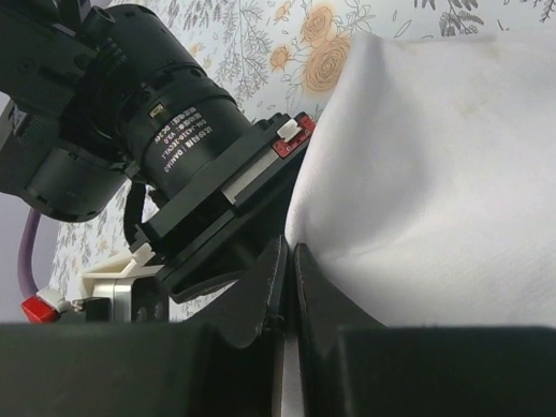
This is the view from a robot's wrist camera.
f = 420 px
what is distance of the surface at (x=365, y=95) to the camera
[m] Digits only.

0.180

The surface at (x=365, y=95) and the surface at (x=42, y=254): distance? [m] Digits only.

0.555

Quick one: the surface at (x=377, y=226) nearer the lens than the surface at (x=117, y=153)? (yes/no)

yes

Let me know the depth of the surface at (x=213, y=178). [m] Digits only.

0.177

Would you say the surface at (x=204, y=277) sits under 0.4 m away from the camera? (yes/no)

yes

